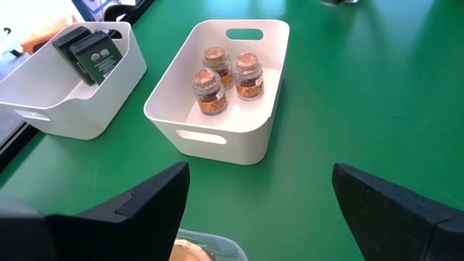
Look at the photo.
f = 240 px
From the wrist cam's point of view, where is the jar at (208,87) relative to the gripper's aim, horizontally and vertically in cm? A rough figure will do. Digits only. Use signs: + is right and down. -4, -1
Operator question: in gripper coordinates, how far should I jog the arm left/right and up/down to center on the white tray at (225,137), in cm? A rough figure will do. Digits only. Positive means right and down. -2, 3
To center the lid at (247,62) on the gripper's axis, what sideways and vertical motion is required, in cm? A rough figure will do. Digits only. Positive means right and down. 1, -4
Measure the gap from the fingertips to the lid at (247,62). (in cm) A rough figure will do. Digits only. 23
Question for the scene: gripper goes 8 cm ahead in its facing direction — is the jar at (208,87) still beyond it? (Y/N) Y.
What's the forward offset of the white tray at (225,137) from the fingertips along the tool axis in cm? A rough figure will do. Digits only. 13
